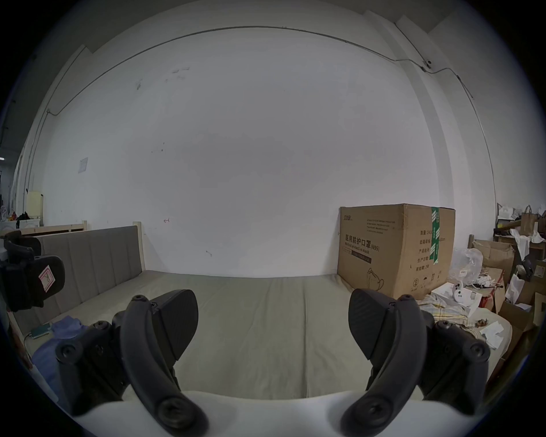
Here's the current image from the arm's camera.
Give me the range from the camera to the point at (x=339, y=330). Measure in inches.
19.2 in
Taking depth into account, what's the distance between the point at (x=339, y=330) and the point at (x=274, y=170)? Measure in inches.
38.4 in
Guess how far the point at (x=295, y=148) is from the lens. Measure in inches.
42.3 in
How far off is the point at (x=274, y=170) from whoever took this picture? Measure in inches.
42.2 in
